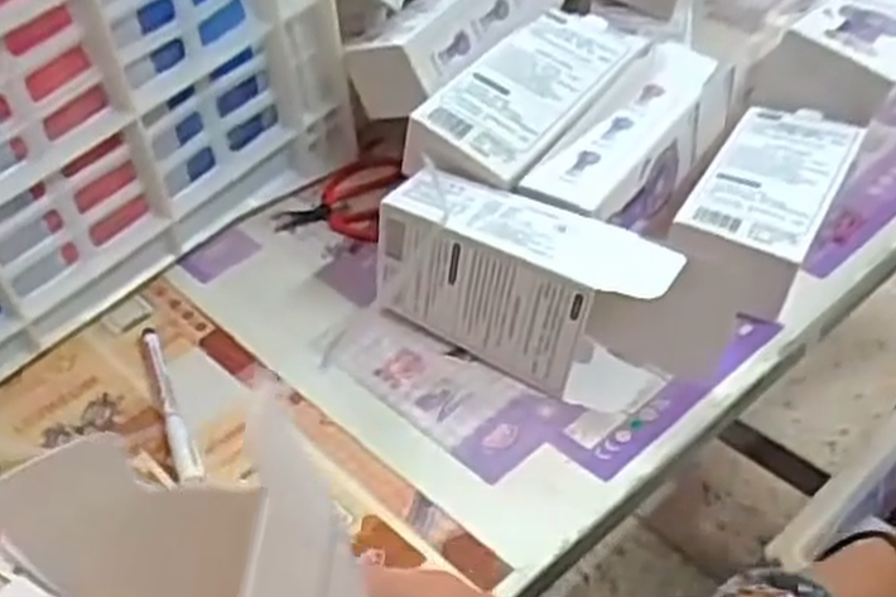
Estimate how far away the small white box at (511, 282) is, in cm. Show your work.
Edge pixels: (396, 187), (657, 300)
True span parallel to the image plane ≈ 17.9 cm
Apparent span = √((657 - 396)² + (300 - 187)²) = 284 px
Focal length ≈ 970 px
Depth = focal length · true span / apparent span = 970 · 17.9 / 284 = 61.1 cm
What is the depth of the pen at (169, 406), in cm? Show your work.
Edge pixels: (145, 328), (192, 481)
True span parallel to the image plane ≈ 10.3 cm
Apparent span = √((192 - 145)² + (481 - 328)²) = 160 px
Depth = focal length · true span / apparent span = 970 · 10.3 / 160 = 62.4 cm
